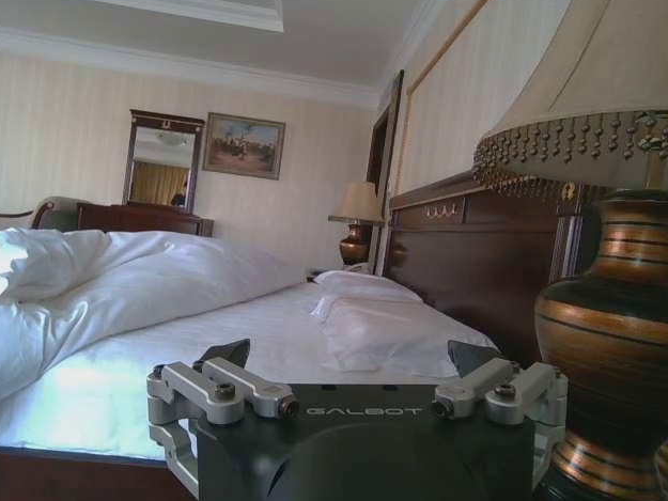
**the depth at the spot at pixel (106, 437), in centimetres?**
85.5 cm

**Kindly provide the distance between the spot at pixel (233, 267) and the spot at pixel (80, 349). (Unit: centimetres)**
68.3 cm

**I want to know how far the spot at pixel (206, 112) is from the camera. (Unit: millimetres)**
4279 mm

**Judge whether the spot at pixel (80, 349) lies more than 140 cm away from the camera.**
no

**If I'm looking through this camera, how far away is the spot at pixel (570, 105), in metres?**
0.447 m

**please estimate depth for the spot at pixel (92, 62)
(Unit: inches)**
164.6 in

